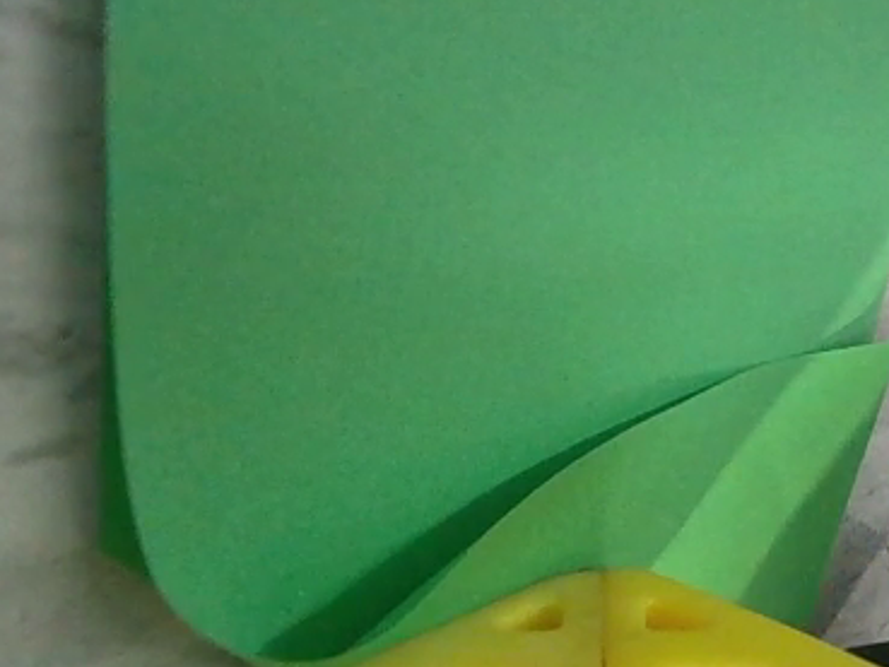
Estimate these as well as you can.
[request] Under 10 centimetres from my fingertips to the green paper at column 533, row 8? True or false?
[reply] true
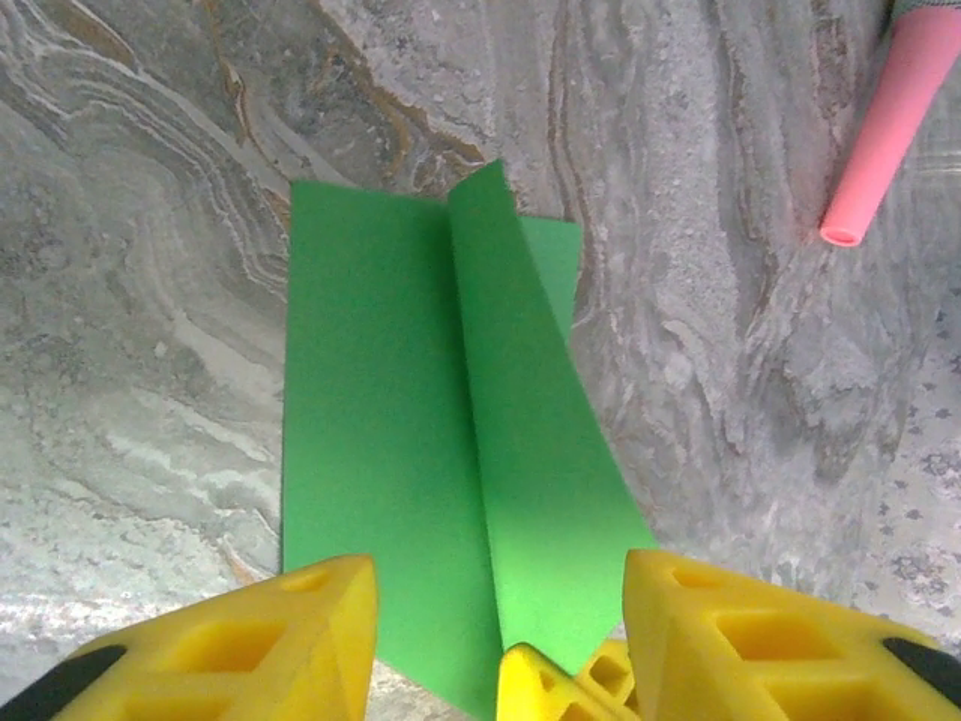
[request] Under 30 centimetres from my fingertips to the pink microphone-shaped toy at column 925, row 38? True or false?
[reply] false
